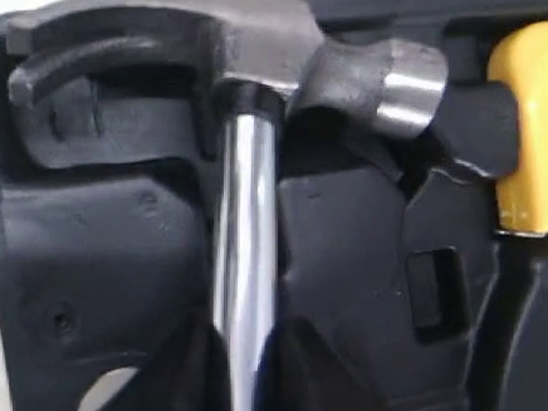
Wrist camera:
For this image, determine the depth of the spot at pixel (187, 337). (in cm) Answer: approximately 10.3 cm
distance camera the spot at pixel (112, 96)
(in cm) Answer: approximately 15.3 cm
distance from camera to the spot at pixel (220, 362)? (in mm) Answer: approximately 102 mm
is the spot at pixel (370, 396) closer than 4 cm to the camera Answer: no
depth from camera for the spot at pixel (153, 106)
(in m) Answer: approximately 0.157 m
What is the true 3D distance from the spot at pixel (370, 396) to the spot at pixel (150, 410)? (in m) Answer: approximately 0.031 m
